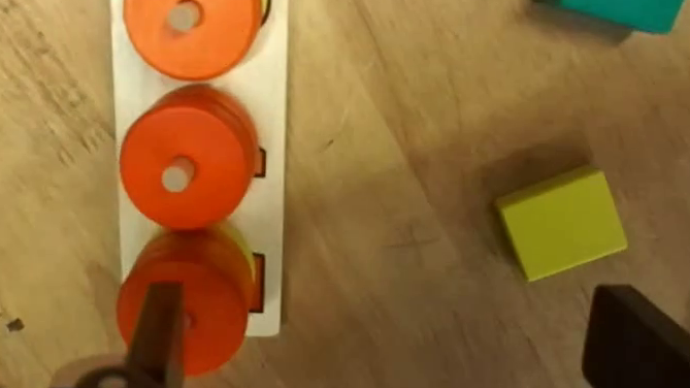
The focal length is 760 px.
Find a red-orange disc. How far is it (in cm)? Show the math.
Location: (217, 317)
Edges: (134, 266), (247, 324)
Span in pixels = √((247 − 134)² + (324 − 266)²) = 127 px
Real span ≈ 3.5 cm
Depth = focal length × real span / span in pixels = 760 × 3.5 / 127 = 20.9 cm
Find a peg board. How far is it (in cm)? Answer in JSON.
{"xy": [272, 107], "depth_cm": 22.8}
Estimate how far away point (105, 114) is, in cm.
24.5
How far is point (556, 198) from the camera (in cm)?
23.1
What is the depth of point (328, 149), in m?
0.242
